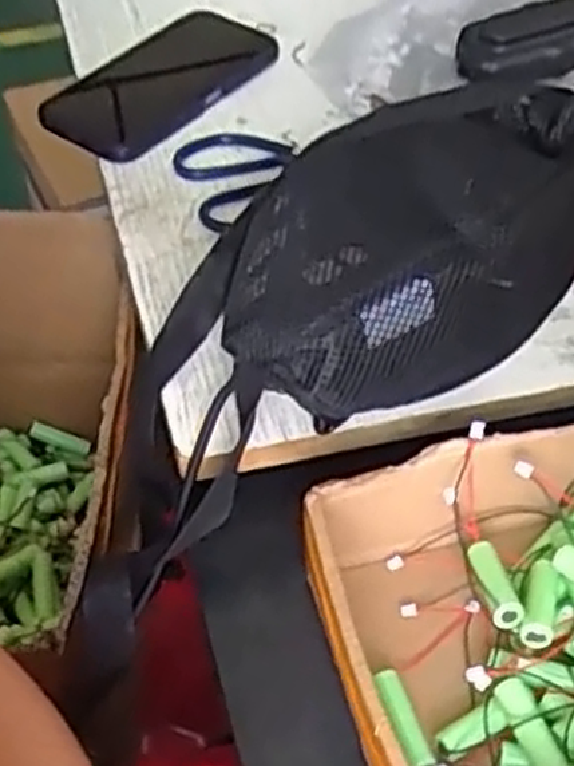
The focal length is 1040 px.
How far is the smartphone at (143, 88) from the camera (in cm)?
70.3
